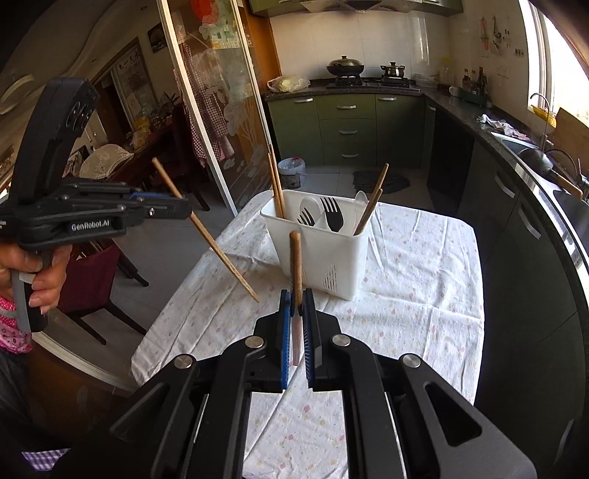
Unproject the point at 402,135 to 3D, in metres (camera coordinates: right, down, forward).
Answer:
(0.884, -0.872, 1.525)

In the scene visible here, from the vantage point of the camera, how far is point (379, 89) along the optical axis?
1306 mm

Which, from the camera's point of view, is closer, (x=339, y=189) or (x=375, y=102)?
(x=375, y=102)

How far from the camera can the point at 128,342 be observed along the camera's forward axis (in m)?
1.131

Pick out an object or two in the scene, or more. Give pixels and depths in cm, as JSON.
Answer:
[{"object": "darker chopstick", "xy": [295, 265], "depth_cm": 12.8}]

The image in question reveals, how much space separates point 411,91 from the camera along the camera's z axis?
4.036 feet

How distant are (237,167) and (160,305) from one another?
3.499 ft

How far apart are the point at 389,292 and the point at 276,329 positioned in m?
0.314

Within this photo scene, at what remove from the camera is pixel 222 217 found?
5.978 feet

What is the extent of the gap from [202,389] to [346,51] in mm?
2384

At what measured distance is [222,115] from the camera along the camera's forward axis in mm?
1166

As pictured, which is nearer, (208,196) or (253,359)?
(253,359)

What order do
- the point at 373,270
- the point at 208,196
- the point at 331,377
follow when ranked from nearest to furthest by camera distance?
the point at 331,377 → the point at 373,270 → the point at 208,196

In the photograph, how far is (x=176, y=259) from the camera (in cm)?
158.9

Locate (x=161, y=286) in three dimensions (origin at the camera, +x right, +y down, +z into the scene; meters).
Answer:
(-0.943, 0.313, 1.427)

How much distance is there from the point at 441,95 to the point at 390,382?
6.223 ft

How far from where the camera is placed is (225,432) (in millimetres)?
40

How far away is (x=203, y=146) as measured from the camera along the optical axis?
3.448ft
